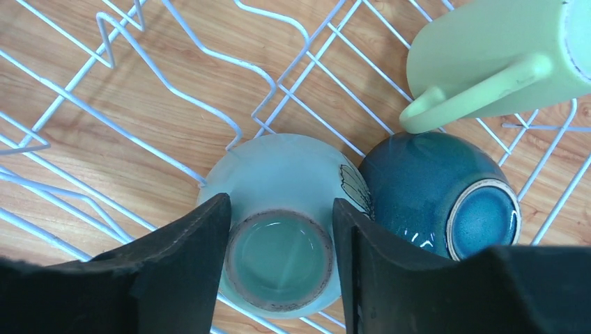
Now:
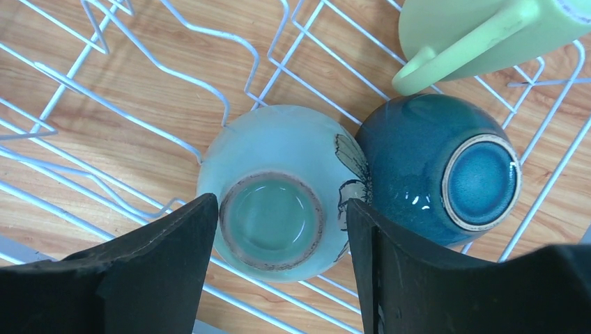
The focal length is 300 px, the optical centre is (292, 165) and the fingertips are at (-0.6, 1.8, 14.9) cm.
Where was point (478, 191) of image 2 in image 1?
[480, 234]
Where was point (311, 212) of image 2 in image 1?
[321, 250]
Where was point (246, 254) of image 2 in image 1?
[252, 295]
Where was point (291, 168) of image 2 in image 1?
[299, 204]
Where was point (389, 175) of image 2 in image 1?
[393, 211]
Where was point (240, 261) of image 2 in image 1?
[246, 302]
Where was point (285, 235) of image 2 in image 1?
[293, 275]
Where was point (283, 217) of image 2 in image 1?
[291, 256]
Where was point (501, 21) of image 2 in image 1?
[514, 74]
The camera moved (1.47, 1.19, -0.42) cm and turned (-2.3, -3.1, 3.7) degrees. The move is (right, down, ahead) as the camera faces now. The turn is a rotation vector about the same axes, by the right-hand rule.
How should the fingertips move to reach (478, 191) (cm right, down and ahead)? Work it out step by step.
In image 1: (480, 234)
Lens distortion: small
Corrected for the turn = (480, 234) rotated by (2.3, 3.1, -3.7) degrees = (506, 211)
Disparity in x = 506 - 478 = 28 px
Pixels from centre = 506 - 292 = 214 px
Depth = (focal length * move right - pixels from centre * move ahead) / disparity = (300 * 1.47 - 214 * (-0.42)) / 28 = (441 - (-89.88)) / 28 = 530.88 / 28 = 19.0 cm
Right of the camera = (x - centre x) * depth / focal length = (478 - 292) * 19.0 / 300 = 11.8 cm
Down from the camera = (y - centre y) * depth / focal length = (191 - 165) * 19.0 / 300 = 1.6 cm
Offset = (right, down, depth) - fingertips = (11.8, 1.6, 19.0) - (-0.6, 1.8, 14.9) = (12.4, -0.2, 4.1) cm
Would the fingertips close on that exact spot? no
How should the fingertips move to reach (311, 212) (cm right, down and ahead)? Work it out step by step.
In image 1: (321, 250)
Lens distortion: small
Corrected for the turn = (321, 250) rotated by (2.3, 3.1, -3.7) degrees = (342, 235)
Disparity in x = 342 - 311 = 31 px
Pixels from centre = 342 - 292 = 50 px
Depth = (focal length * move right - pixels from centre * move ahead) / disparity = (300 * 1.47 - 50 * (-0.42)) / 31 = (441 - (-21)) / 31 = 462 / 31 = 14.9 cm
Right of the camera = (x - centre x) * depth / focal length = (311 - 292) * 14.9 / 300 = 0.9 cm
Down from the camera = (y - centre y) * depth / focal length = (212 - 165) * 14.9 / 300 = 2.3 cm
Offset = (right, down, depth) - fingertips = (0.9, 2.3, 14.9) - (-0.6, 1.8, 14.9) = (1.5, 0.5, 0.0) cm
Would the fingertips close on that exact spot? yes
